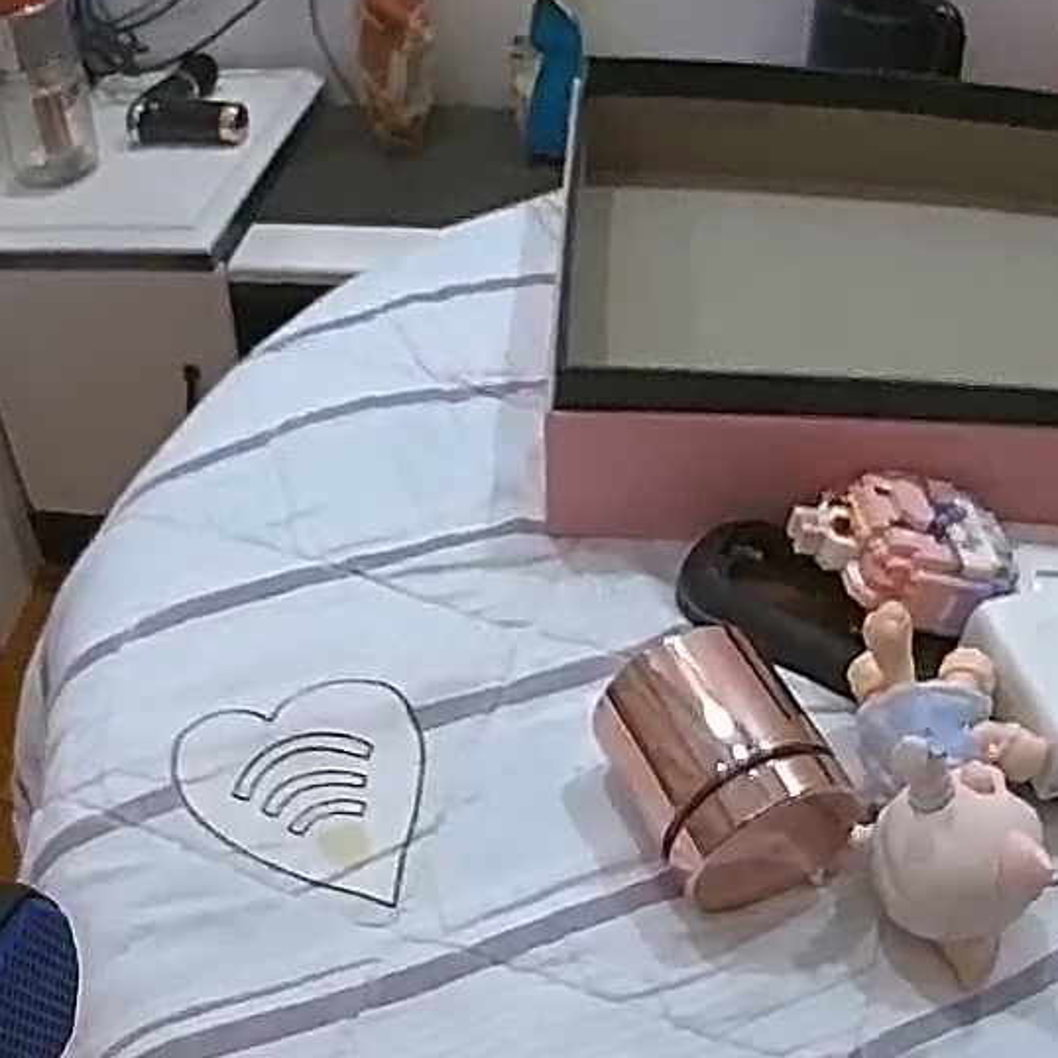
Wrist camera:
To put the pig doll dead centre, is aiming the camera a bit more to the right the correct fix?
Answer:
yes
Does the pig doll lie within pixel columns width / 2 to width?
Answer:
yes
